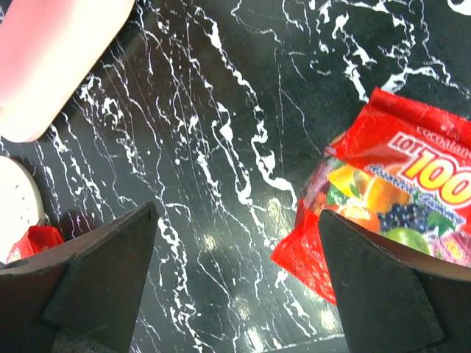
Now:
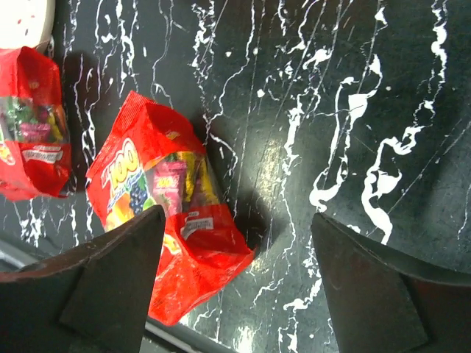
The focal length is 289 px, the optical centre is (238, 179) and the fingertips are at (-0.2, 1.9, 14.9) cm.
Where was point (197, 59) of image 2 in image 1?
[134, 167]
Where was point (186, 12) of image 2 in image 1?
[115, 146]
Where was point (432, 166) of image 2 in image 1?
[282, 136]
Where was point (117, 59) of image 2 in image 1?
[90, 199]
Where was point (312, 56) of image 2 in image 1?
[189, 124]
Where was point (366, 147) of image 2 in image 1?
[246, 150]
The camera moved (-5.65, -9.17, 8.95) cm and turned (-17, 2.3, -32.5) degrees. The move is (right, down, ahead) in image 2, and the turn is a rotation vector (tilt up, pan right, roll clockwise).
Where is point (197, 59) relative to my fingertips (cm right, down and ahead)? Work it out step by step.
In image 1: (134, 167)
Lens distortion: small
With the camera's turn undone = (134, 167) rotated by (17, -2.3, 32.5) degrees = (162, 16)
Shift in y = 16 − 59 = -43 px
Pixels from centre = 16 − 179 = -163 px
Depth = (focal length × move down − pixels from centre × move ahead) ÷ shift = (289 × (-9.17) − (-163) × 8.95) ÷ (-43) = (-2650.13 − (-1458.85)) ÷ (-43) = -1191.28 ÷ (-43) = 27.7 cm
Right of the camera = (x − centre x) × depth ÷ focal length = (197 − 238) × 27.7 ÷ 289 = -3.9 cm
Down from the camera = (y − centre y) × depth ÷ focal length = (59 − 179) × 27.7 ÷ 289 = -11.5 cm
Offset = (right, down, depth) − fingertips = (-3.9, -11.5, 27.7) − (-0.2, 1.9, 14.9) = (-3.7, -13.4, 12.8) cm
Is that point where the fingertips would close? no
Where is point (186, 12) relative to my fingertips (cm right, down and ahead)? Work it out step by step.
In image 1: (115, 146)
Lens distortion: small
With the camera's turn undone = (115, 146) rotated by (17, -2.3, 32.5) degrees = (154, -20)
Shift in x = 154 − 186 = -32 px
Pixels from centre = 154 − 238 = -84 px
Depth = (focal length × move right − pixels from centre × move ahead) ÷ shift = (289 × (-5.65) − (-84) × 8.95) ÷ (-32) = (-1632.85 − (-751.8)) ÷ (-32) = -881.05 ÷ (-32) = 27.5 cm
Right of the camera ≈ -5.0 cm
Down from the camera ≈ -16.1 cm
Offset = (right, down, depth) − fingertips = (-5.0, -16.1, 27.5) − (-0.2, 1.9, 14.9) = (-4.8, -18.0, 12.6) cm
Is that point where the fingertips would close? no
